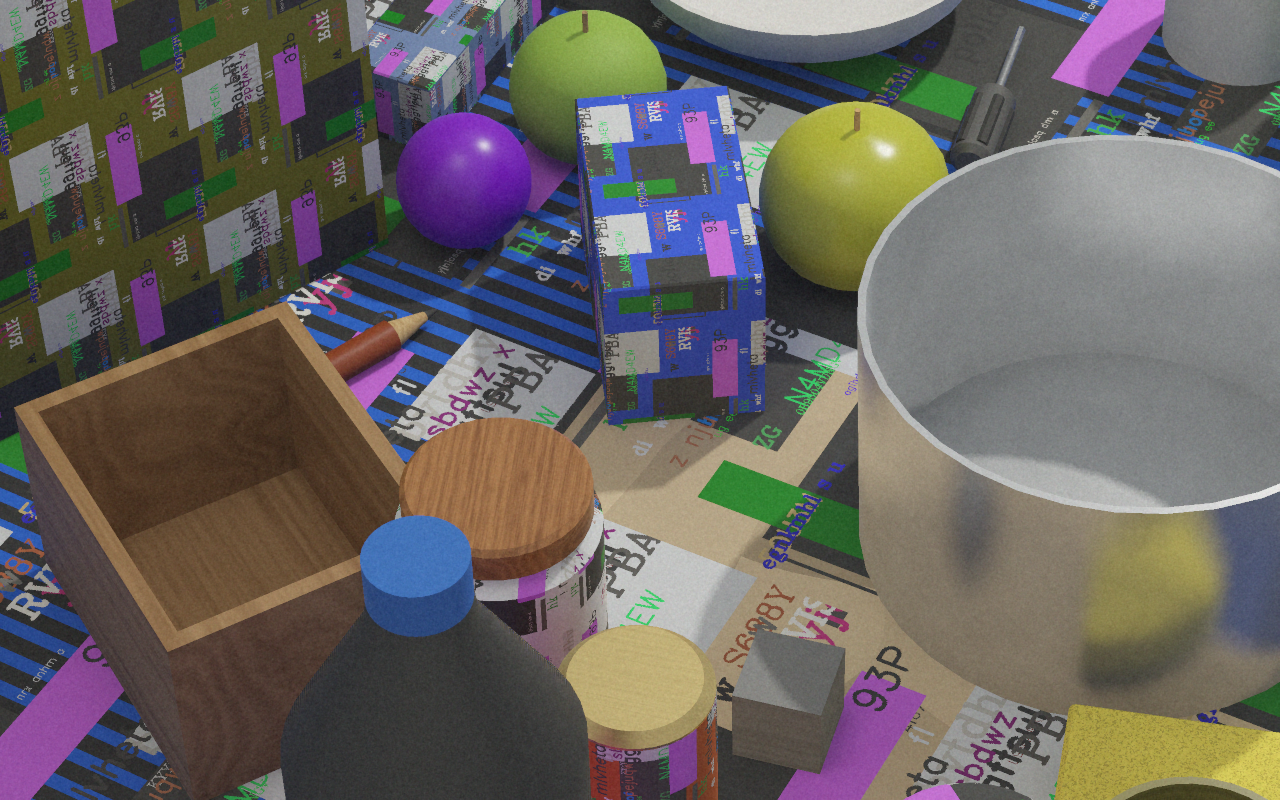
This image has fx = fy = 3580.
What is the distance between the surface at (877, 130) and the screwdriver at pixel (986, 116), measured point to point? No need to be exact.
0.1m
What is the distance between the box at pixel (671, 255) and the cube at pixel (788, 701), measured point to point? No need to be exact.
0.2m
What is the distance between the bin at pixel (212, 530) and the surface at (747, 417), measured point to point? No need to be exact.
0.2m
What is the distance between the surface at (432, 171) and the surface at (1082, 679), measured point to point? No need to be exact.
0.4m
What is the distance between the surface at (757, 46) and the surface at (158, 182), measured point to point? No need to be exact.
0.3m
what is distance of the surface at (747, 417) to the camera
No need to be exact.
1.4m
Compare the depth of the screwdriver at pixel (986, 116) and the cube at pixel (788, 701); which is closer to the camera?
The cube
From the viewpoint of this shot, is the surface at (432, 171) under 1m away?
No
